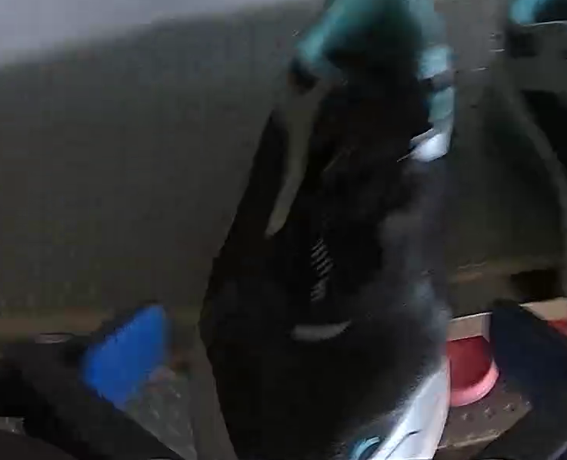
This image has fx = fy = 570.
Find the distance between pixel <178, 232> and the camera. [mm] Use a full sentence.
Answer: Along the camera's viewing axis, pixel <178, 232> is 249 millimeters out.
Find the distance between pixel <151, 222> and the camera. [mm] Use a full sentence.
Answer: From the lens, pixel <151, 222> is about 256 millimeters away.
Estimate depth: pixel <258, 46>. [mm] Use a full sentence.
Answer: Seen from the camera, pixel <258, 46> lies at a depth of 340 millimeters.
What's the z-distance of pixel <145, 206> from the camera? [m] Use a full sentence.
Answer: The depth of pixel <145, 206> is 0.262 meters.
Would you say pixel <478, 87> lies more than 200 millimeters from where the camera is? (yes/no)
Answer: yes
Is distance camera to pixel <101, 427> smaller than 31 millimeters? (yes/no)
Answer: no
